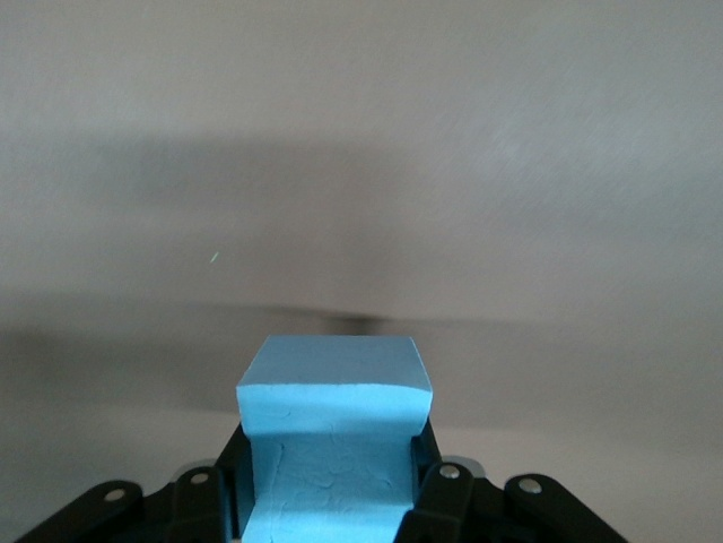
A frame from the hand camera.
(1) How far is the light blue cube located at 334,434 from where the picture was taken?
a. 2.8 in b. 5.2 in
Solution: b
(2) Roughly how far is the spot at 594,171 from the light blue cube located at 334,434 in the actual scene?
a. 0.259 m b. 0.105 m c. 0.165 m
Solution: c
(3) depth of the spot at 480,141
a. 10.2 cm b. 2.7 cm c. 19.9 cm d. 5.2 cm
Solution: c
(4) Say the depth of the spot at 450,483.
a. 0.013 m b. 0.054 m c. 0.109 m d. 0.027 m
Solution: c
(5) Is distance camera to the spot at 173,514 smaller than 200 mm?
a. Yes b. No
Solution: a
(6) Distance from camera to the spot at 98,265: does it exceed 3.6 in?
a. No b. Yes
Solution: b
